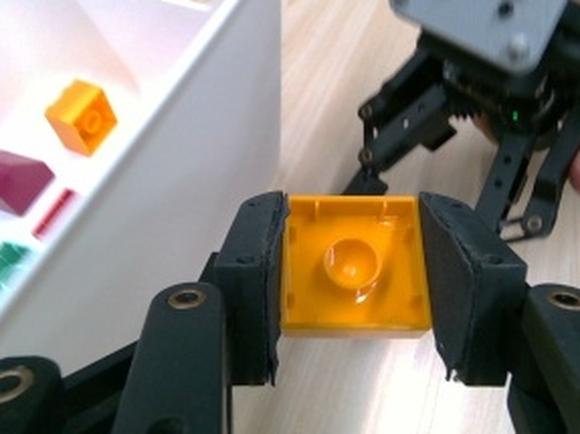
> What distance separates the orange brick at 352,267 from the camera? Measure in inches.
3.5 in
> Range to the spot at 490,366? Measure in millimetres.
73 mm
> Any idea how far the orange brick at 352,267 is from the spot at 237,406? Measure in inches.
5.9 in
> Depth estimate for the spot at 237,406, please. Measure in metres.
0.211 m
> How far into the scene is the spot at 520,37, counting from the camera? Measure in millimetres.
118 mm
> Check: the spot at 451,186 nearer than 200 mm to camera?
no
